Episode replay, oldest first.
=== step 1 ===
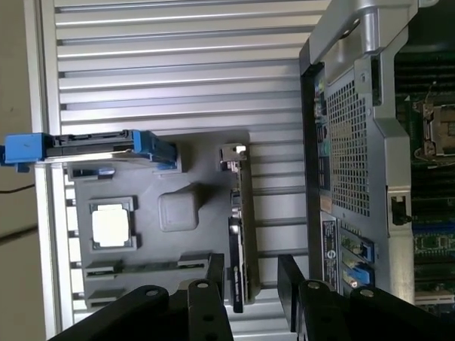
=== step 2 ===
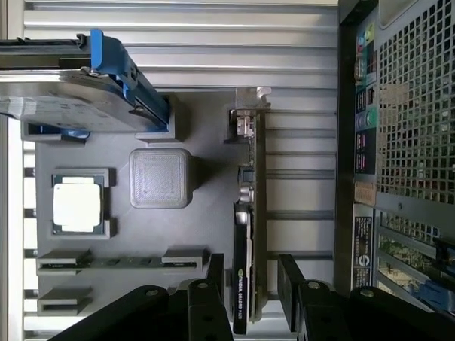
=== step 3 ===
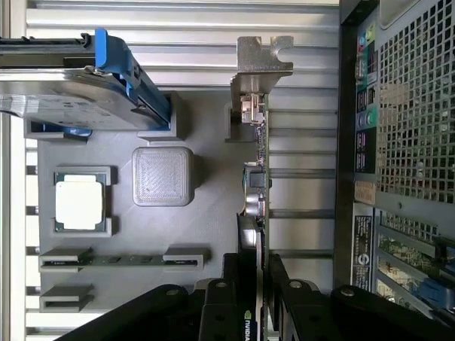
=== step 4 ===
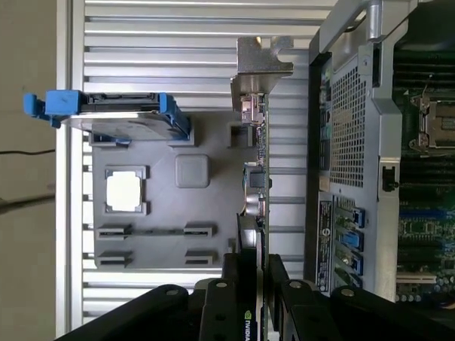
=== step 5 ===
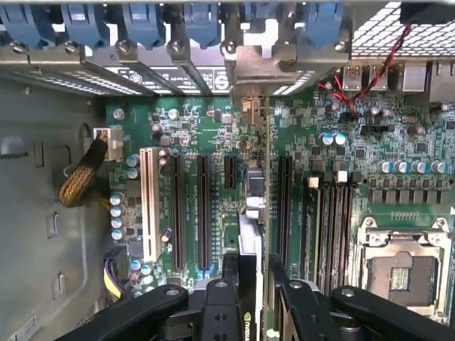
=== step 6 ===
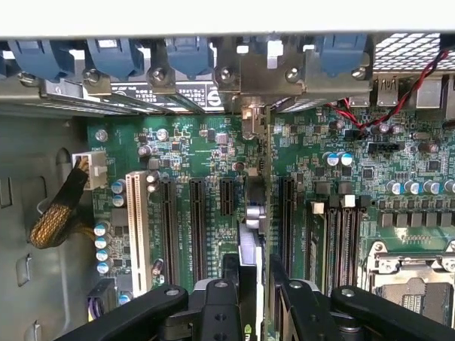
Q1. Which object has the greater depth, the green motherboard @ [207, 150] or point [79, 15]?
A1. The green motherboard @ [207, 150]

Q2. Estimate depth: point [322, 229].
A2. ~207 mm

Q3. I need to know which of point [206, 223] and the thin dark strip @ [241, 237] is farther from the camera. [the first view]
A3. Point [206, 223]

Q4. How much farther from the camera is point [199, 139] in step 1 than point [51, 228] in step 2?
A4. 93 mm

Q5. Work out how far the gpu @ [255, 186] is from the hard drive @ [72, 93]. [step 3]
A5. ~110 mm

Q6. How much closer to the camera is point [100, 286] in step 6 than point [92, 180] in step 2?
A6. 62 mm

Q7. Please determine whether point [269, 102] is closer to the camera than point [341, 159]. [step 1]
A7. No

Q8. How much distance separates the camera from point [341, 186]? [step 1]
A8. ~281 mm

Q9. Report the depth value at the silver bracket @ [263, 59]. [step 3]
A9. ~135 mm

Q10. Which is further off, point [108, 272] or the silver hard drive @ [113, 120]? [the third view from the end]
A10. Point [108, 272]

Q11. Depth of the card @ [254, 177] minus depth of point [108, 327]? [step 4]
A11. ~83 mm

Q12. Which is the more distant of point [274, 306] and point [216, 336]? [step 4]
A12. Point [274, 306]

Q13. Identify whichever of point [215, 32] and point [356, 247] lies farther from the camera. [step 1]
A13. Point [215, 32]

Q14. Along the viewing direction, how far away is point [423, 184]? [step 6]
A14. ~203 mm

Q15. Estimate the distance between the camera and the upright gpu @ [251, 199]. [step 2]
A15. ~206 mm

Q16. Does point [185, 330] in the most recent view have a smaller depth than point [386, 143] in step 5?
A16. Yes

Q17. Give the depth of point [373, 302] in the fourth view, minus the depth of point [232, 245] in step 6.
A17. -108 mm

